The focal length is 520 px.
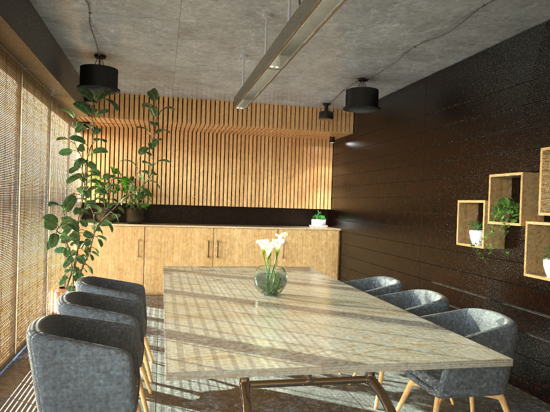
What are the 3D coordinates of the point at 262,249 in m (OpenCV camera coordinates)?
(-0.11, 0.38, 4.46)

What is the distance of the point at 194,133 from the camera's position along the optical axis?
10.0 m

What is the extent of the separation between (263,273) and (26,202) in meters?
3.04

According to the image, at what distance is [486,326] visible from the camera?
3952 millimetres

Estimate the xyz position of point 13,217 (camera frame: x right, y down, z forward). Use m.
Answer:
(-2.74, 0.12, 5.40)

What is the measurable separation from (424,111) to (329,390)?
401cm

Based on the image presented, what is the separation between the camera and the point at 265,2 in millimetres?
4573

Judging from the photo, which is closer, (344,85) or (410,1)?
(410,1)

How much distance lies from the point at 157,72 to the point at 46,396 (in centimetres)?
518

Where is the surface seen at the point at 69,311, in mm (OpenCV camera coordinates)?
(-1529, 789, 3835)

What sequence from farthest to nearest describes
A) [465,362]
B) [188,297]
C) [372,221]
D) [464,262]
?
[372,221] > [464,262] > [188,297] > [465,362]

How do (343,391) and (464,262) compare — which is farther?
(464,262)

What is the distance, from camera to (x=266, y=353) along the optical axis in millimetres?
2704

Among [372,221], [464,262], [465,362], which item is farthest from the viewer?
[372,221]

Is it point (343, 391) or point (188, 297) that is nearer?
point (188, 297)

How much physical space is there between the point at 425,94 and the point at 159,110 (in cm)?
438

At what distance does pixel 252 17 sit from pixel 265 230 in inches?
210

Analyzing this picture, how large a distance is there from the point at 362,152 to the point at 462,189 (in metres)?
3.22

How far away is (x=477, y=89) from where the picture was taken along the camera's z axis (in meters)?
5.81

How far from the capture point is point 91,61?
6.71 m

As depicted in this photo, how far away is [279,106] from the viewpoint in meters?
9.24

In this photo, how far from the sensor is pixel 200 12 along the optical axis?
16.0ft

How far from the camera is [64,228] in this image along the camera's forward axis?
6.59 m
